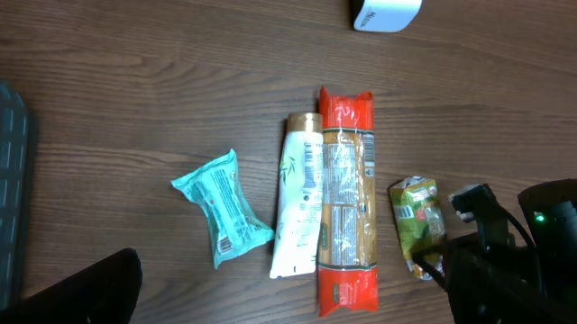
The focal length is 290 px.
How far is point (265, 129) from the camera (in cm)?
40.9
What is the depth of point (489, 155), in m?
0.488
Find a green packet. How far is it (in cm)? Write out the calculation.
Location: (209, 185)
Opposite edges: (203, 167), (246, 252)
Size in the image = √((246 - 203)² + (252 - 167)²) = 95 px
Actual size ≈ 12.0 cm
Distance = focal length · actual size / size in the image = 290 · 12.0 / 95 = 36.6 cm
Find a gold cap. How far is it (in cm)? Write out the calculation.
Location: (303, 121)
Opposite edges: (287, 122), (321, 122)
Size in the image = 321 - 287 = 34 px
Actual size ≈ 4.5 cm
Distance = focal length · actual size / size in the image = 290 · 4.5 / 34 = 38.4 cm
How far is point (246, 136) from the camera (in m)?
0.401
